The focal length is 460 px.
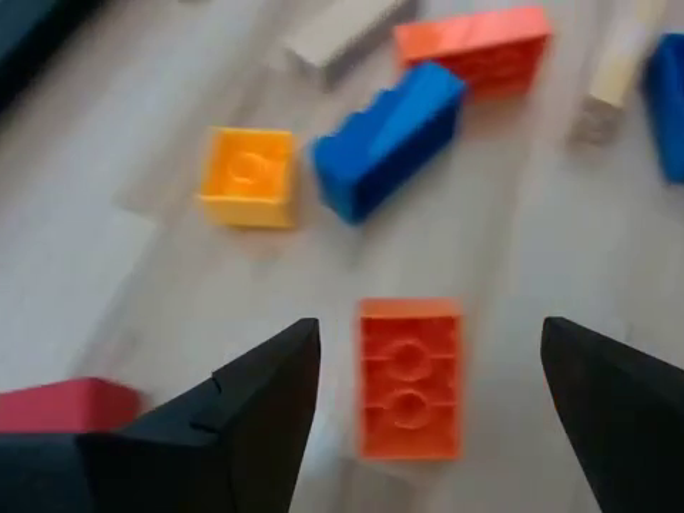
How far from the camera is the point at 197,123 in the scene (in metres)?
0.215

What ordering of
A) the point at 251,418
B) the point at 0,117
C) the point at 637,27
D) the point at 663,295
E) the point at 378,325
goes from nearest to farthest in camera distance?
the point at 251,418 → the point at 378,325 → the point at 663,295 → the point at 637,27 → the point at 0,117

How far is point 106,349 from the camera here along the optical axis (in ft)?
0.572

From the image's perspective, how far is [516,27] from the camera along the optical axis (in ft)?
0.607

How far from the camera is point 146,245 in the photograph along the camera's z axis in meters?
0.191

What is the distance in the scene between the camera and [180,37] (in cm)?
23.8

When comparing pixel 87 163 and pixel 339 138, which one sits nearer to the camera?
pixel 339 138

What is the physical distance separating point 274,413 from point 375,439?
69 millimetres

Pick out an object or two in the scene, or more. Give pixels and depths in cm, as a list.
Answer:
- orange brick (411,376): 13.7 cm
- red block (63,403): 13.8 cm

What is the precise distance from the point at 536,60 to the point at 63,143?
0.695 feet

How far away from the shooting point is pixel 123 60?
23.4cm

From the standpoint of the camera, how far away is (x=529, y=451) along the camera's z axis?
148 millimetres

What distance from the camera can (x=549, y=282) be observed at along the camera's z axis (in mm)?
172

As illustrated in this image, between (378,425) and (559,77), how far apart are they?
0.602 ft

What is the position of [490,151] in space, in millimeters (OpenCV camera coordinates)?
(66, -46, 199)

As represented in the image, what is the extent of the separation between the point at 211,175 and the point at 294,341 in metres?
0.102

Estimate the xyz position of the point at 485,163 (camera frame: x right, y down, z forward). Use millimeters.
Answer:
(63, -41, 197)

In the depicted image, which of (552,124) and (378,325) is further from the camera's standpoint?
(552,124)
